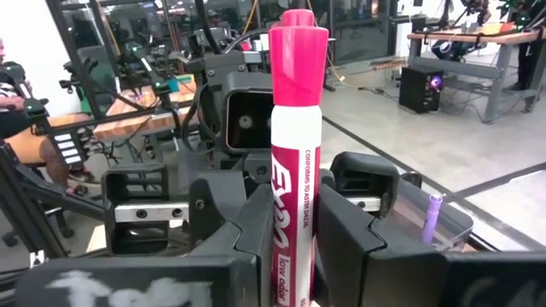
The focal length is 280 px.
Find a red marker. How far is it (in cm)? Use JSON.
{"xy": [299, 39], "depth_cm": 7.9}
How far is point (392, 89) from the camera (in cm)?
412.6
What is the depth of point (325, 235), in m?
0.087
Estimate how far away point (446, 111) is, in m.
3.227
